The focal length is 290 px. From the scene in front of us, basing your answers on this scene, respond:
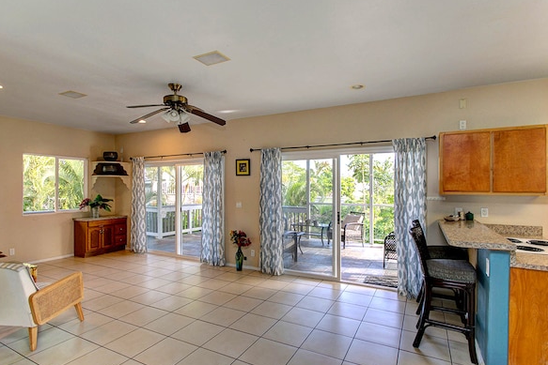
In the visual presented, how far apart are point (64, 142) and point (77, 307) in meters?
4.26

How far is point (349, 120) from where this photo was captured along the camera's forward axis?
173 inches

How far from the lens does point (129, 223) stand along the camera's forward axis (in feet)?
22.3

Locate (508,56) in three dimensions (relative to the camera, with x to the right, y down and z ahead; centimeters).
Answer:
(228, -122, 278)

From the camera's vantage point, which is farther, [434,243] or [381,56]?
[434,243]

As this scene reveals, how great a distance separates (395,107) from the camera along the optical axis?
407cm

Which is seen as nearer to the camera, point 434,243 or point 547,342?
point 547,342

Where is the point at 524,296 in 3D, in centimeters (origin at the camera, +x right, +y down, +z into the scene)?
(188, 85, 211)

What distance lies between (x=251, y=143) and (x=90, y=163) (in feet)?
13.0

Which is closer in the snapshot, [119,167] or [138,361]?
[138,361]

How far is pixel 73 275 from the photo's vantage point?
10.1ft

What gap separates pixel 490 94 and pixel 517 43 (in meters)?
1.15

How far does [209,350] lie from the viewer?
263 cm

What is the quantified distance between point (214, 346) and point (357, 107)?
3.64 metres

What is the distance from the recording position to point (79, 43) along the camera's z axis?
2595 mm

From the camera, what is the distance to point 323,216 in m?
4.70

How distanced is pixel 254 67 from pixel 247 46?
442 mm

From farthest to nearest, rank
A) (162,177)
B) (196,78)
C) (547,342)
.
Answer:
1. (162,177)
2. (196,78)
3. (547,342)

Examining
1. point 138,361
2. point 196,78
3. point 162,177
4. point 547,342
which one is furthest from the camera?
point 162,177

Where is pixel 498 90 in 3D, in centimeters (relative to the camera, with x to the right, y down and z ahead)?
(275, -112, 350)

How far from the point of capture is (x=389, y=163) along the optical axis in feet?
22.6

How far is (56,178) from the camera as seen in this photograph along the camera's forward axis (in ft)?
19.8

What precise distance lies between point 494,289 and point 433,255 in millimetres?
1138
